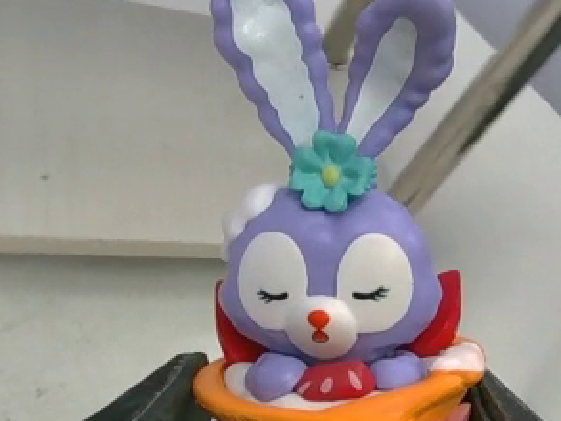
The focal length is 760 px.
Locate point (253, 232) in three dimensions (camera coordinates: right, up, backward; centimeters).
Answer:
(-0.4, -0.4, -12.3)

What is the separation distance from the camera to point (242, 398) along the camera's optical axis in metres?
0.124

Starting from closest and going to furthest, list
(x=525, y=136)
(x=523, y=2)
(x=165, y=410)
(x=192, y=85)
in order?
(x=165, y=410) < (x=192, y=85) < (x=525, y=136) < (x=523, y=2)

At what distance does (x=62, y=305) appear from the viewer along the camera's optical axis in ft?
1.528

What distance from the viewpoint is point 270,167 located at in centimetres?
50.6

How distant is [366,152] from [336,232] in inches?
0.96

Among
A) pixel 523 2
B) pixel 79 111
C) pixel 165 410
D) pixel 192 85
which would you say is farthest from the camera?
pixel 523 2

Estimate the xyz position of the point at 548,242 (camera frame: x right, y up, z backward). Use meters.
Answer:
(0.246, -0.028, -0.671)

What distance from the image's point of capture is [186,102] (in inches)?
20.13

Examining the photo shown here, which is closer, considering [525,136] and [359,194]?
[359,194]

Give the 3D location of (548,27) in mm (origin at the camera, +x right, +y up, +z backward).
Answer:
(131, 89, -365)

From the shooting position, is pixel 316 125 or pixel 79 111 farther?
pixel 79 111

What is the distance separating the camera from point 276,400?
0.395 feet

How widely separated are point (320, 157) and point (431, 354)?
1.54 inches

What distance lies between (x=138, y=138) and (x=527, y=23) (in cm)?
23.8

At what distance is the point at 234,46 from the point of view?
5.14 inches

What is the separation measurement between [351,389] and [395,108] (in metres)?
0.053

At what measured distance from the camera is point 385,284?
11.8cm

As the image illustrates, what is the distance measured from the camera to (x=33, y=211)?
0.422 metres

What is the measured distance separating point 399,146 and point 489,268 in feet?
0.445

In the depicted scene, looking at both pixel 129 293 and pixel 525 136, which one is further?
pixel 525 136

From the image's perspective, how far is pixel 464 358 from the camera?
4.88 inches

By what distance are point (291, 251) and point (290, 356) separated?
0.019m
